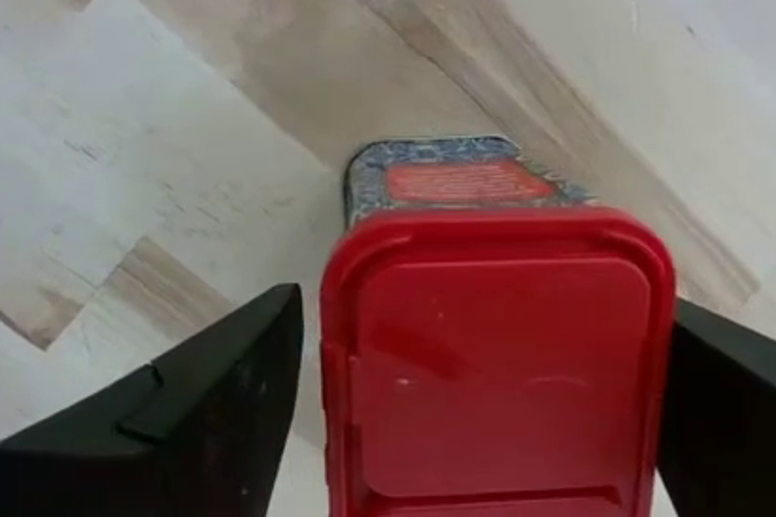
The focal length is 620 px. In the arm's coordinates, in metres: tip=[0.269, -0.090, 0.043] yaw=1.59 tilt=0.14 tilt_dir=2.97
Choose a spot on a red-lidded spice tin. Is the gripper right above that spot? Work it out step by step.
Red-lidded spice tin: at (495, 355)
Where the gripper would land: (471, 314)
Error right in the image ≈ -0.001 m
Error up in the image ≈ 0.007 m (measured parallel to the ground, though from here the point appears below the landing spot)
Image right, in the arm's axes = (cos(yaw), sin(yaw)) = (cos(1.59), sin(1.59)) = (-0.019, 1.000)
Image up, in the arm's axes = (-sin(yaw), cos(yaw)) = (-1.000, -0.019)
Move = error right · image right + error up · image up = -0.001 · (-0.019, 1.000) + 0.007 · (-1.000, -0.019) = (-0.007, -0.001) m
Goal = tip + move = (0.269, -0.090) + (-0.007, -0.001) = (0.262, -0.091) m
Length of the move = √((-0.007)² + (-0.001)²) = 0.007 m
Lined up (within 0.02 m)? 0.007 < 0.02, so yes
